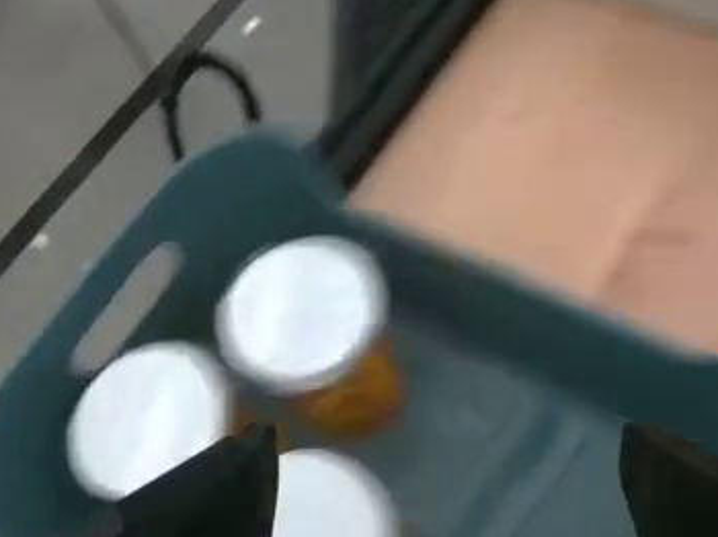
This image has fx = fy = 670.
Robot, how far are your fingertips from the blue bin at column 716, row 406?
Options: 113 mm | 29 mm | 46 mm | 72 mm
Answer:
113 mm
